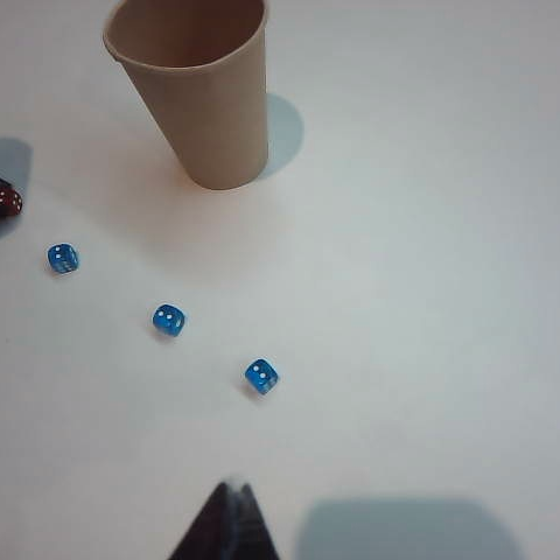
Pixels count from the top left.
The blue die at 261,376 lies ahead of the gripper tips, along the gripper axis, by 0.120 meters.
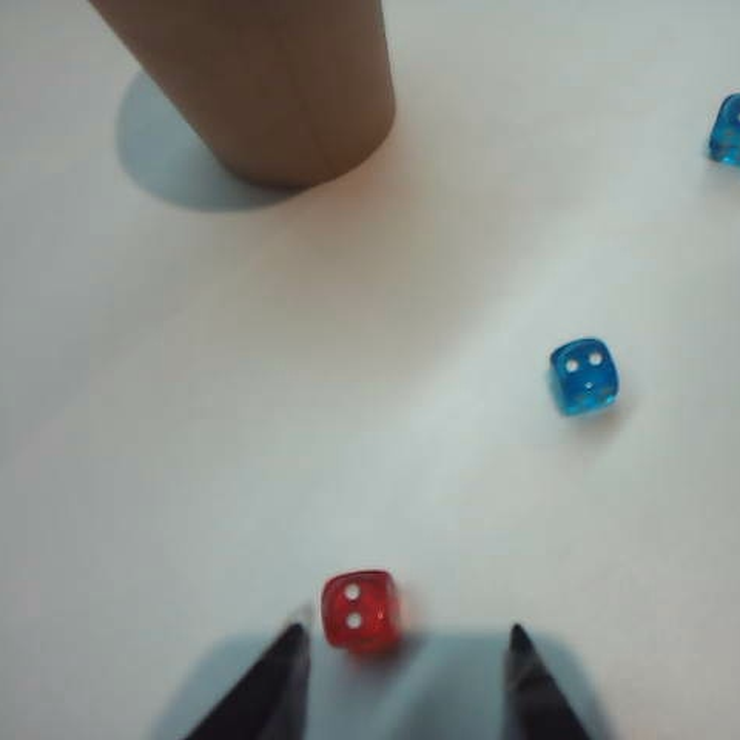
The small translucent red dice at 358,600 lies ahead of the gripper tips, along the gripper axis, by 0.022 meters.
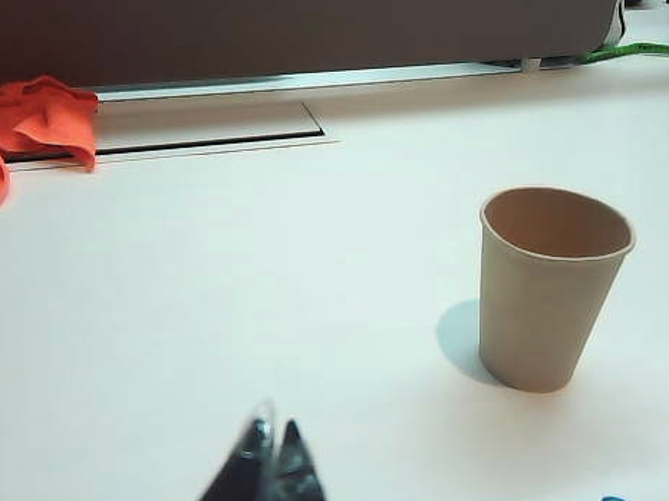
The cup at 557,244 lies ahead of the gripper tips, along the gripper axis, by 0.244 meters.
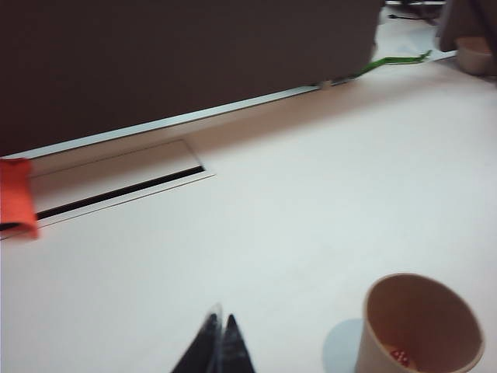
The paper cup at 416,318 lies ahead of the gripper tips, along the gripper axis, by 0.127 meters.
